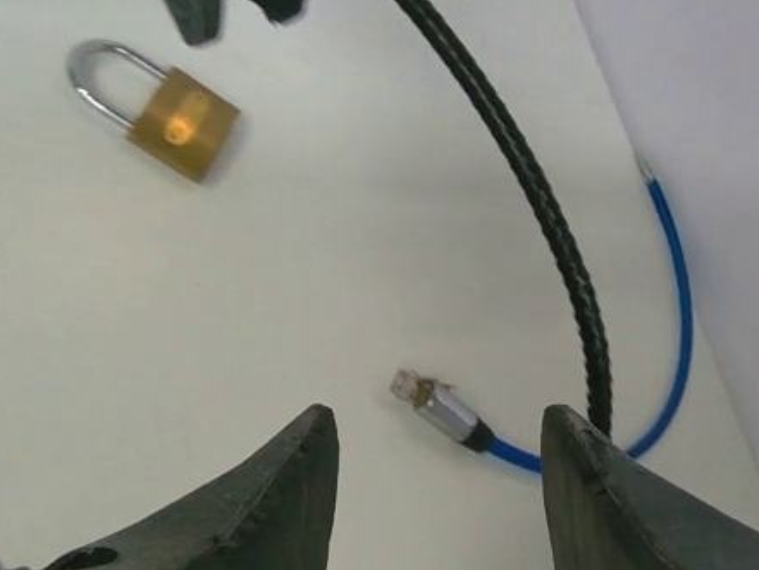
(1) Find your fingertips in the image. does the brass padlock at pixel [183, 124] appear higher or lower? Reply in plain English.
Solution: In the image, the brass padlock at pixel [183, 124] appears higher than the fingertips.
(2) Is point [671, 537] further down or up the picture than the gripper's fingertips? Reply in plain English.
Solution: Point [671, 537] is further down in the picture.
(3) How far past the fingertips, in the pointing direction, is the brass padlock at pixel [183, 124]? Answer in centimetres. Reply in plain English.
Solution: About 30.9cm.
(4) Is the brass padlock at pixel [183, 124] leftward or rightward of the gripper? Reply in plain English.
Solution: Hmm, left.
